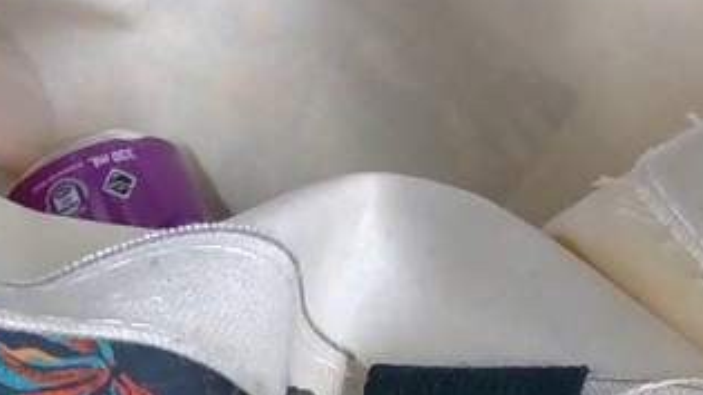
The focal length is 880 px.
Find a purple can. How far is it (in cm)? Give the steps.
Pixel: (126, 179)
Endpoints: (34, 164), (198, 189)
Size in the image = √((198 − 34)² + (189 − 164)²) = 166 px
Physical size ≈ 5.3 cm
Distance = focal length × physical size / size in the image = 880 × 5.3 / 166 = 28.1 cm
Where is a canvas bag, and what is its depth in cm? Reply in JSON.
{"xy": [405, 34], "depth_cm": 25.0}
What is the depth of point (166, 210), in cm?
28.0
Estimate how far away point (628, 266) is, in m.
0.156
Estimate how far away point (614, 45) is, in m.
0.206
